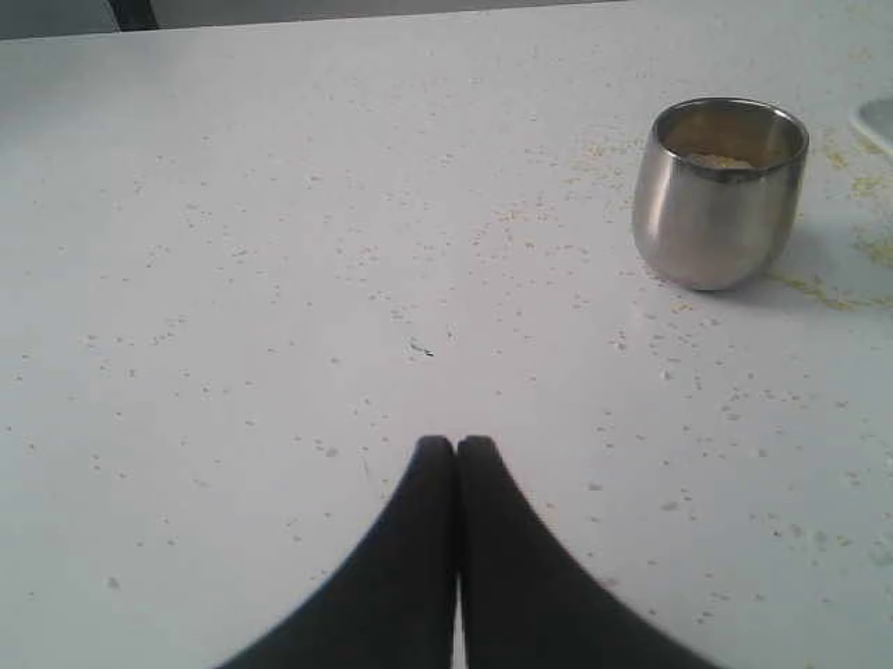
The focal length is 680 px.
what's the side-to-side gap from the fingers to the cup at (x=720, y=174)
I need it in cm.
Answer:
right by 11.7
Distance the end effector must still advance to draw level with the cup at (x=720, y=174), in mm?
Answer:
197
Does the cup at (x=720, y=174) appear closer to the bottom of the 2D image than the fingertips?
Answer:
no
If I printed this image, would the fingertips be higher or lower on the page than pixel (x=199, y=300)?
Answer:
lower
